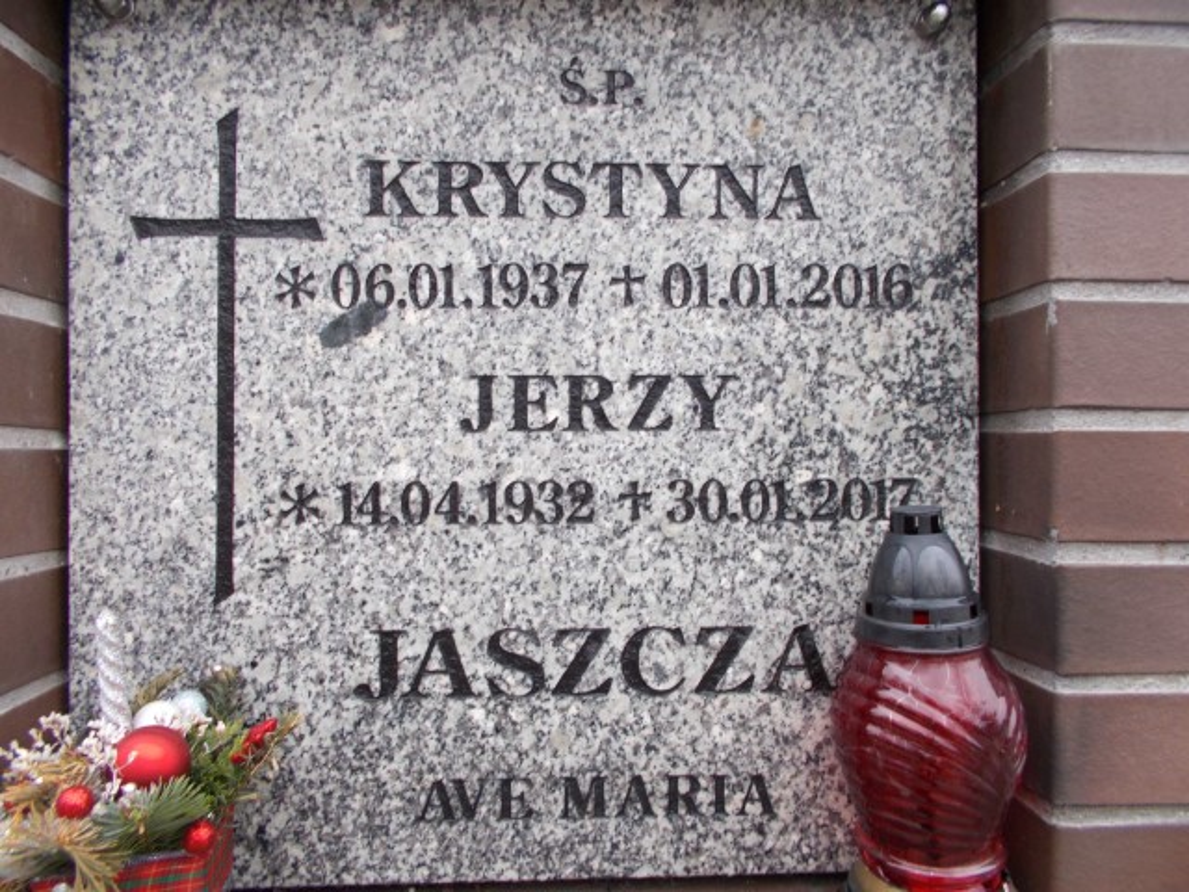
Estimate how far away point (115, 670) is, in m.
0.513
